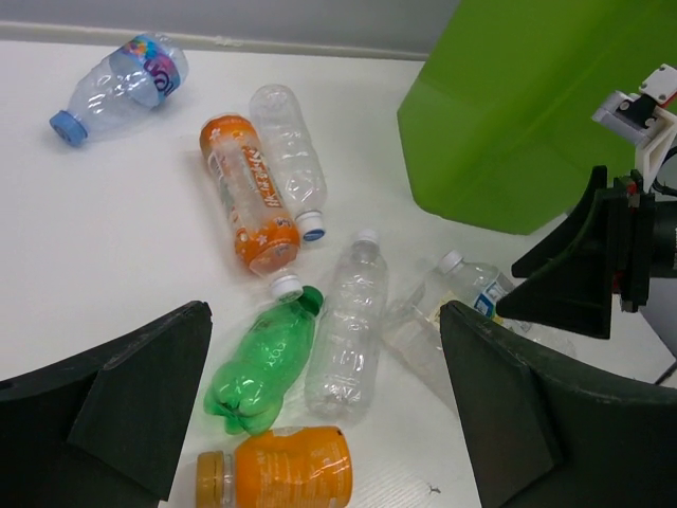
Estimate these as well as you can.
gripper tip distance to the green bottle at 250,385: 20.0 cm
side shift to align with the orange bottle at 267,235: 6.6 cm left
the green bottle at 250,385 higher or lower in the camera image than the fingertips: lower
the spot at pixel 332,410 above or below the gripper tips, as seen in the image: below
